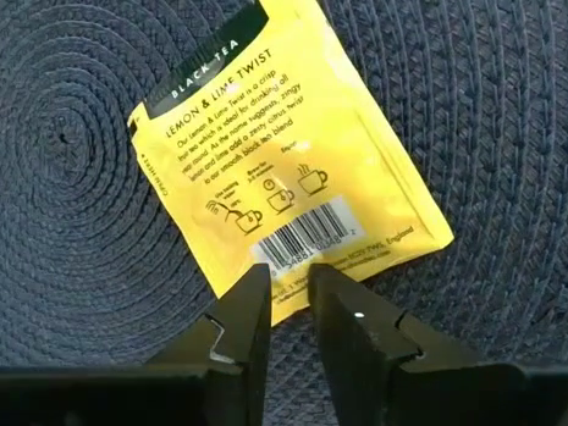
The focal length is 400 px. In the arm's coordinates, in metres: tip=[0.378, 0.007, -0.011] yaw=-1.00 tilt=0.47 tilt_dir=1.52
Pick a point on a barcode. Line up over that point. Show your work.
Barcode: pixel (296, 261)
Spot straight below the gripper: (301, 286)
Error right in the image ≈ 0.001 m
Error up in the image ≈ 0.009 m
Image right, in the arm's axes = (cos(yaw), sin(yaw)) = (cos(-1.00), sin(-1.00)) = (0.540, -0.841)
Image up, in the arm's axes = (-sin(yaw), cos(yaw)) = (0.841, 0.540)
Move = error right * image right + error up * image up = 0.001 * (0.540, -0.841) + 0.009 * (0.841, 0.540) = (0.008, 0.004) m
Target = tip + move = (0.378, 0.007) + (0.008, 0.004) = (0.386, 0.011) m
Distance to move = sqrt(0.008^2 + 0.004^2) = 0.009 m
Lined up before the move (within 0.02 m)? 0.009 < 0.02, so yes
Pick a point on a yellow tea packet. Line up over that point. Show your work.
Yellow tea packet: pixel (276, 159)
Spot straight below the gripper: (301, 286)
Error right in the image ≈ -0.004 m
Error up in the image ≈ 0.035 m
Image right, in the arm's axes = (cos(yaw), sin(yaw)) = (cos(-1.00), sin(-1.00)) = (0.540, -0.841)
Image up, in the arm's axes = (-sin(yaw), cos(yaw)) = (0.841, 0.540)
Move = error right * image right + error up * image up = -0.004 * (0.540, -0.841) + 0.035 * (0.841, 0.540) = (0.027, 0.022) m
Target = tip + move = (0.378, 0.007) + (0.027, 0.022) = (0.405, 0.029) m
Distance to move = sqrt(0.027^2 + 0.022^2) = 0.035 m
Lined up before the move (within 0.02 m)? 0.035 >= 0.02, so no
